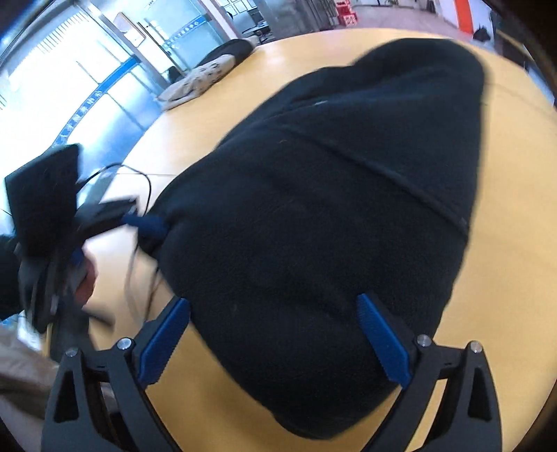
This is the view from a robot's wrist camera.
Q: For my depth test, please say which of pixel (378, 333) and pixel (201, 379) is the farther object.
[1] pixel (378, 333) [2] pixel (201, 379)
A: 2
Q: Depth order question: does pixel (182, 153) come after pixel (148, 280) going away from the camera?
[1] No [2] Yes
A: 2
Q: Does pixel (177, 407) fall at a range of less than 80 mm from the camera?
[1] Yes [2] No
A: 2
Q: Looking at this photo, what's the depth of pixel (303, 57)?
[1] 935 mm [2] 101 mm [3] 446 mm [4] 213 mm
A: 3
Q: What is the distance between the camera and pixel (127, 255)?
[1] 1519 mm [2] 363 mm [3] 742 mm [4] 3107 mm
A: 2
